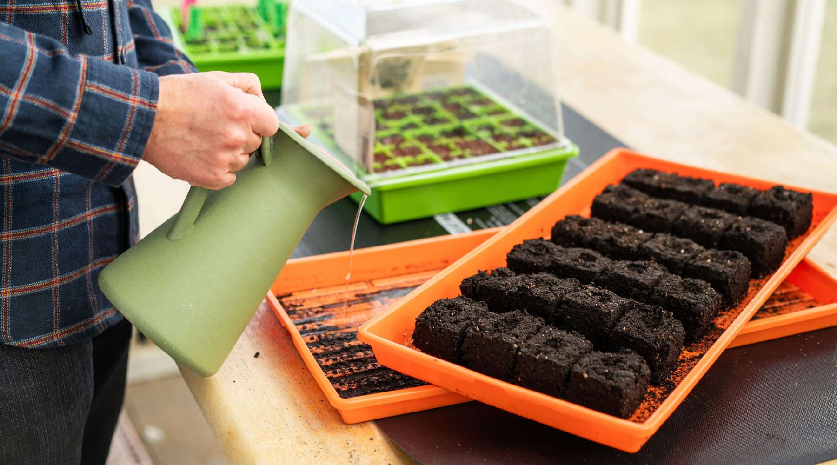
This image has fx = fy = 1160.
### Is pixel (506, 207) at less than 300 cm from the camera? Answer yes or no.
yes

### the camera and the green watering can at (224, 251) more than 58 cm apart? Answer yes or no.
yes

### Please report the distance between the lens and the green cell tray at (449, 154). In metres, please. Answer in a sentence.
In camera coordinates, the green cell tray at (449, 154) has a depth of 1.446 m.

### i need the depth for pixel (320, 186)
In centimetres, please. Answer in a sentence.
Pixel (320, 186) has a depth from the camera of 99.0 cm.

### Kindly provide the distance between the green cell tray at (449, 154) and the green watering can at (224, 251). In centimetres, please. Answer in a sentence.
The distance from the green cell tray at (449, 154) to the green watering can at (224, 251) is 52.5 cm.

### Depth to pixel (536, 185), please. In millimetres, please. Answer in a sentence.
The camera is separated from pixel (536, 185) by 1459 mm.

